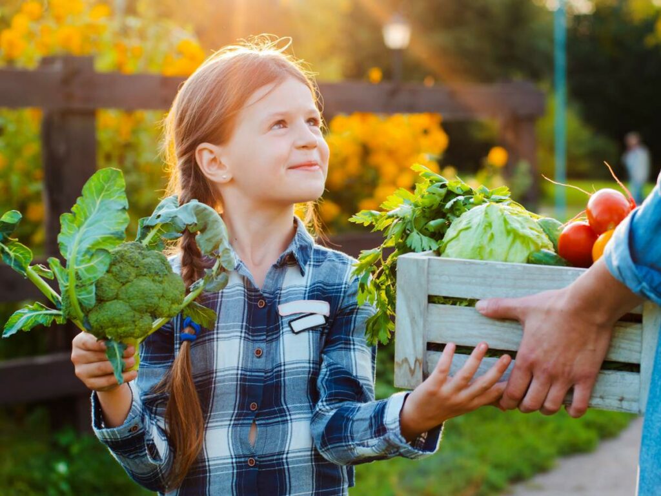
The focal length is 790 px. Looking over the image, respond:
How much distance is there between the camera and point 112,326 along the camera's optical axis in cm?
158

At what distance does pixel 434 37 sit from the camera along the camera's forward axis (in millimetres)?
29734

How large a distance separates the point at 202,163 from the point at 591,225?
109 cm

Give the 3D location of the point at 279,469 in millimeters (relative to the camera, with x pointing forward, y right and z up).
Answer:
(2049, -131, -573)

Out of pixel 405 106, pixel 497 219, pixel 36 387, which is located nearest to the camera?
pixel 497 219

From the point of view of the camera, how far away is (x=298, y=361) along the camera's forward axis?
2.09 metres

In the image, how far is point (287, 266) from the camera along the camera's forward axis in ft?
7.25

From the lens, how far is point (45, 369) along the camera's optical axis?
4531mm

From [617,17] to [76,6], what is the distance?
118ft

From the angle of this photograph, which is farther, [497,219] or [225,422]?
[225,422]

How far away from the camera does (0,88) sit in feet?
14.3

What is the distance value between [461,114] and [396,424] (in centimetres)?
546

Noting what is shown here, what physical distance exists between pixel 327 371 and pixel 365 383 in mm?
112

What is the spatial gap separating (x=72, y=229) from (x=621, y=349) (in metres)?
1.14

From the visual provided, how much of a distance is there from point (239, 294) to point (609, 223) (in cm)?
98

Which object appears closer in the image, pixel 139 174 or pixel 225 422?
pixel 225 422

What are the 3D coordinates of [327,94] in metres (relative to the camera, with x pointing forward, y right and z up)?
(5.89, -0.02, 1.14)

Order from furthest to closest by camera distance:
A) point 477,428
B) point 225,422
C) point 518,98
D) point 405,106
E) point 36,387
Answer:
point 518,98, point 405,106, point 477,428, point 36,387, point 225,422

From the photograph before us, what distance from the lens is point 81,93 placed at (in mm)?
4605

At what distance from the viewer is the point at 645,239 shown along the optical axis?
138cm

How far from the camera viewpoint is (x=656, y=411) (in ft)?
4.64

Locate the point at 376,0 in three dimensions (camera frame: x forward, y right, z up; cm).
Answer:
(3012, 175, 941)

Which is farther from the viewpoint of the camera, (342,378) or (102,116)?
(102,116)
